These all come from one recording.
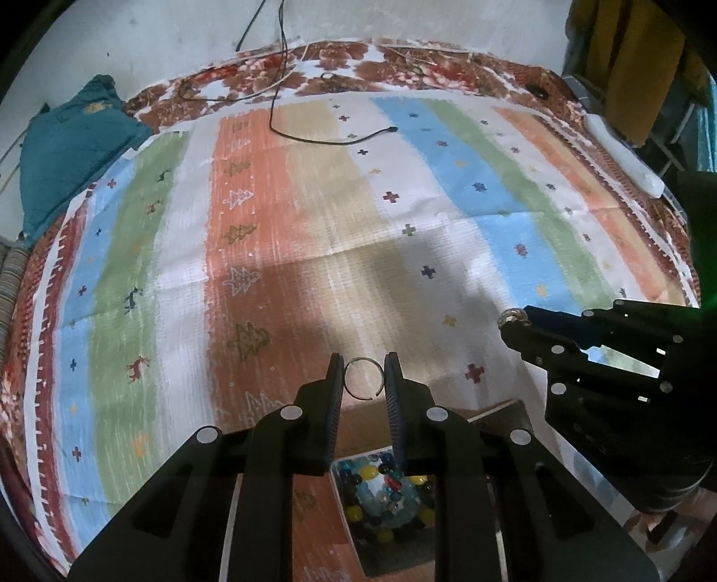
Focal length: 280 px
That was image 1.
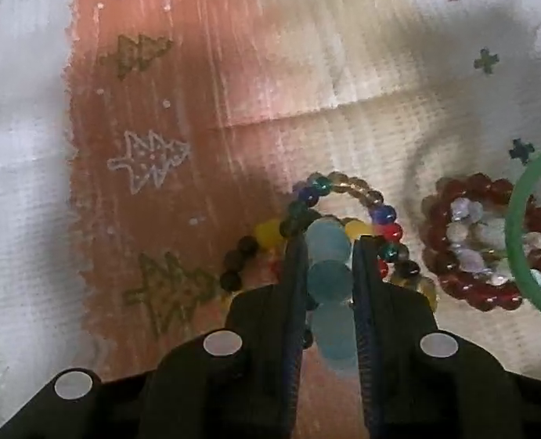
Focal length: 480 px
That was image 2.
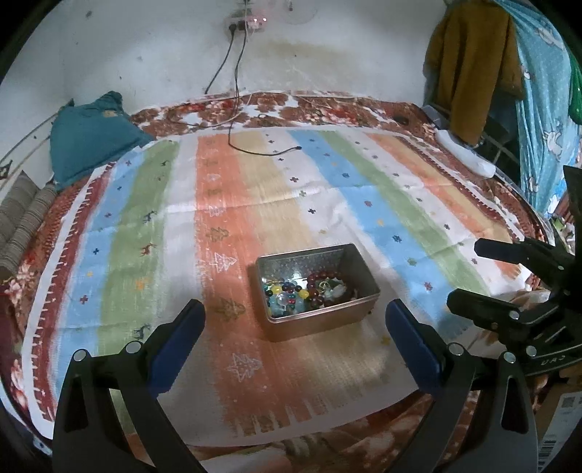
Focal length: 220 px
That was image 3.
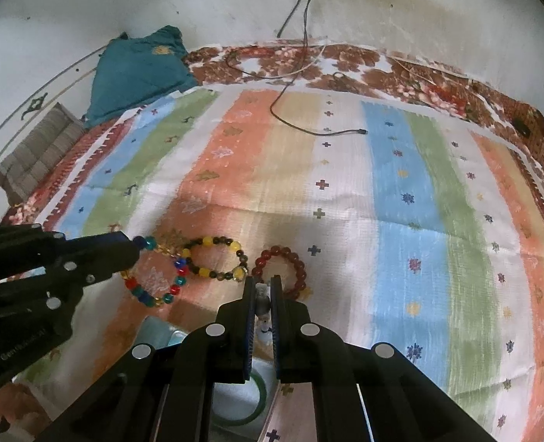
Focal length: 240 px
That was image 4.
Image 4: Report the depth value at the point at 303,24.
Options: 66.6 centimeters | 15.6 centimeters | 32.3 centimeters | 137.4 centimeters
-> 66.6 centimeters
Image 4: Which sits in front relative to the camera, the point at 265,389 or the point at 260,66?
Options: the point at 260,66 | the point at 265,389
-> the point at 265,389
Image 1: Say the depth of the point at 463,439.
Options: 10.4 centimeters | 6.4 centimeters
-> 6.4 centimeters
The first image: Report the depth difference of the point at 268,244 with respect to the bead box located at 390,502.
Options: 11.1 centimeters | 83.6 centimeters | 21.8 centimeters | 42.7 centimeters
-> 11.1 centimeters
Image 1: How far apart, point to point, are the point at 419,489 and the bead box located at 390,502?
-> 2.5 centimeters
